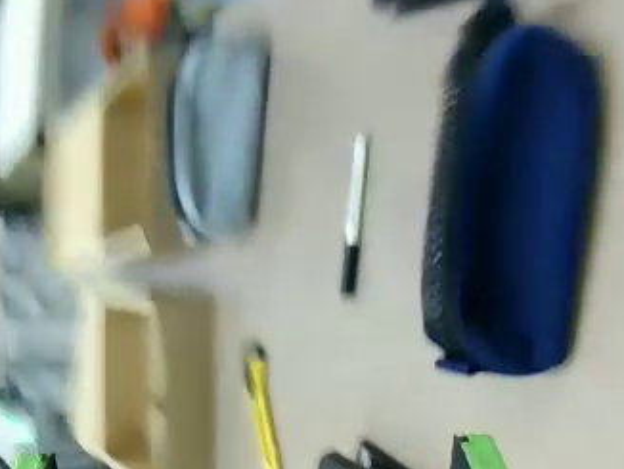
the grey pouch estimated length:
222 mm
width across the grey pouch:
100 mm
